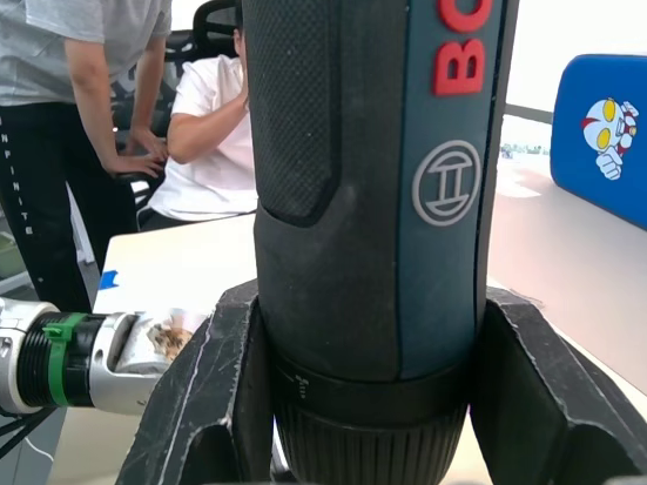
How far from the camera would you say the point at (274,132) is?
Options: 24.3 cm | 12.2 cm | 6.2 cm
6.2 cm
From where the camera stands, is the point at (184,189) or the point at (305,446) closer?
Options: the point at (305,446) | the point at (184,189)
the point at (305,446)
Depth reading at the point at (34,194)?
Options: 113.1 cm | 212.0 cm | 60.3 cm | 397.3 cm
113.1 cm
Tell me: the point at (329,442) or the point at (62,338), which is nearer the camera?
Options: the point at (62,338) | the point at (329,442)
the point at (329,442)
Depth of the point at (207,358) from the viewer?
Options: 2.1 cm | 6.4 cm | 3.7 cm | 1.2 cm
6.4 cm
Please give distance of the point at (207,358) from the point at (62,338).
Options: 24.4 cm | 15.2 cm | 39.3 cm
24.4 cm
